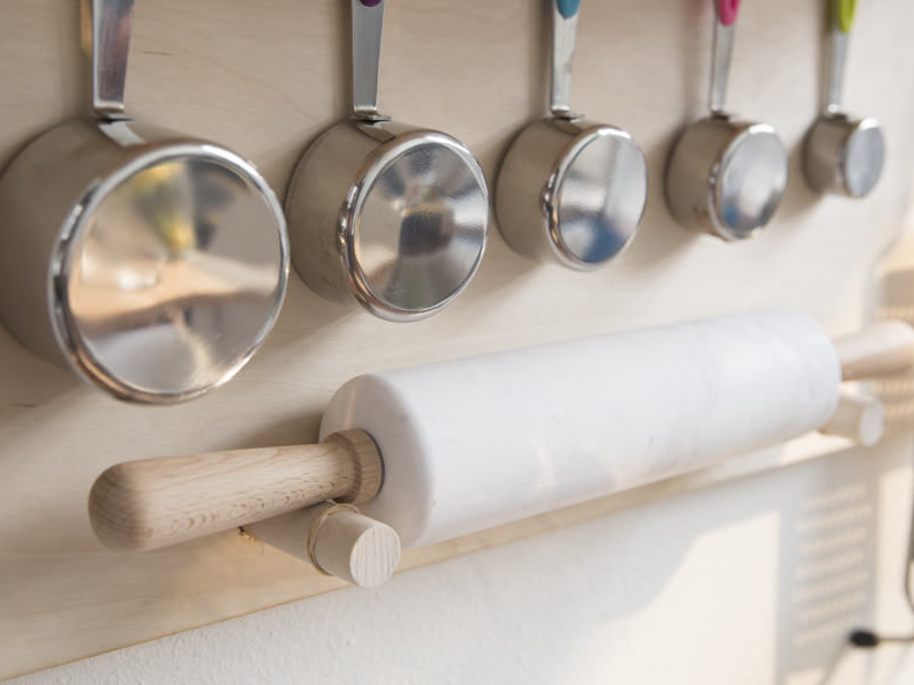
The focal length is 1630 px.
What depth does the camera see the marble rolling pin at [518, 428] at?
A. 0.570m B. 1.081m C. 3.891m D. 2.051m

A.

